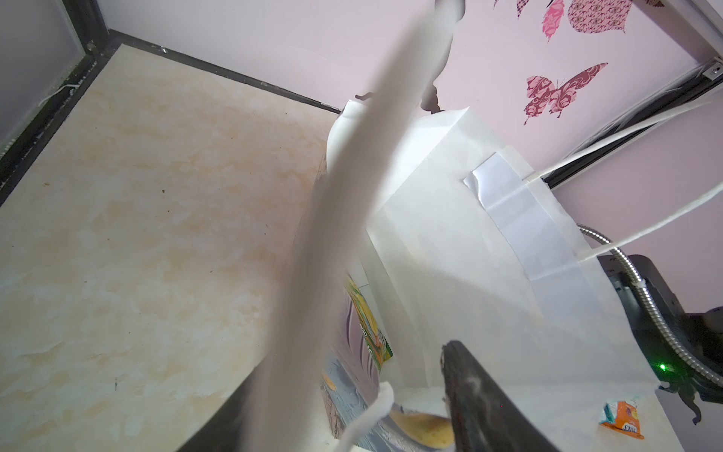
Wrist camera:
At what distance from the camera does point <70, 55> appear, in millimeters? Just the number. 403
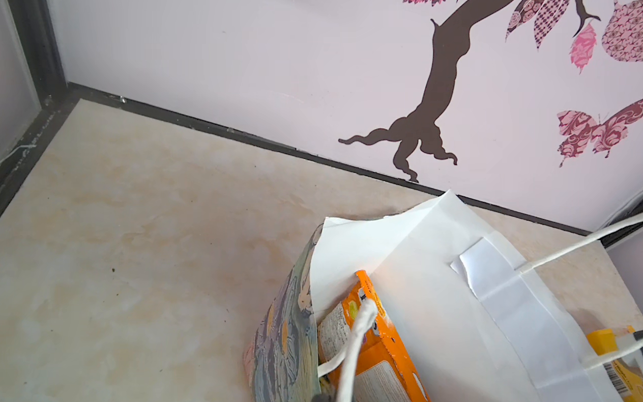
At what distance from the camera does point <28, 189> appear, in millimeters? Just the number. 417
